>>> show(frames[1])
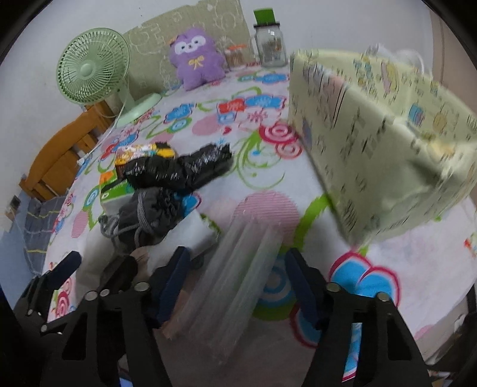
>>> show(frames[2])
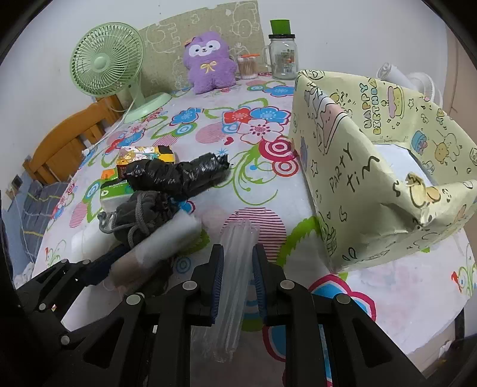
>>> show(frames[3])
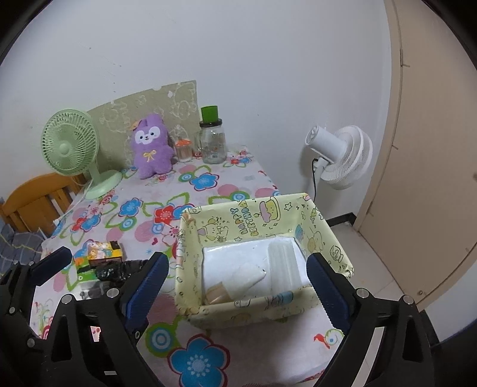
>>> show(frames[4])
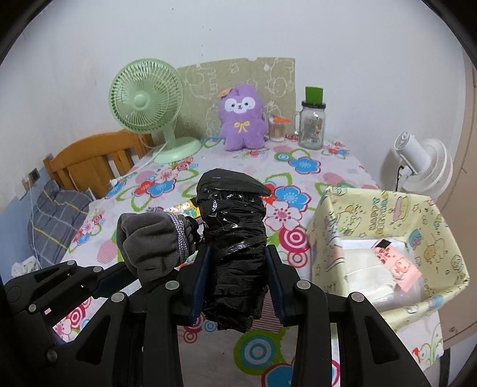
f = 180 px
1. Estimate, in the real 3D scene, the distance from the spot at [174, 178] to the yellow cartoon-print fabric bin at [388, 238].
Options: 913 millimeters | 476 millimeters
476 millimeters
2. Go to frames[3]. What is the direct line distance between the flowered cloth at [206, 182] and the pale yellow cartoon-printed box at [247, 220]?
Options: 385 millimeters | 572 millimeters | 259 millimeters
259 millimeters
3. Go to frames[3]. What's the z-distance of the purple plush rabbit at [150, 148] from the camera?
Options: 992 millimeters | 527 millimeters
527 millimeters
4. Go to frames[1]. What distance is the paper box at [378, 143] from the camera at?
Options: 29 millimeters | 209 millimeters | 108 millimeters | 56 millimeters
56 millimeters
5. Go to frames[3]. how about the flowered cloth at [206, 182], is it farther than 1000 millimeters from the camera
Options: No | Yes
No
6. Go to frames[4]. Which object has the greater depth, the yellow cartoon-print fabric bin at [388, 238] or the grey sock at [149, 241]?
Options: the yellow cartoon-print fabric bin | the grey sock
the yellow cartoon-print fabric bin
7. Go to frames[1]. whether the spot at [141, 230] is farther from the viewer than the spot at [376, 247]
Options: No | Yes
Yes
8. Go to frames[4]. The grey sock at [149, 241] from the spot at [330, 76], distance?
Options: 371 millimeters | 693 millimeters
693 millimeters
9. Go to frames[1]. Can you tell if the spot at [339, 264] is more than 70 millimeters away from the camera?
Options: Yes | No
Yes
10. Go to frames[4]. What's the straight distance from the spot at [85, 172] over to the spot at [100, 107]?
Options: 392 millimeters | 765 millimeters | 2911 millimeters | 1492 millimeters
392 millimeters
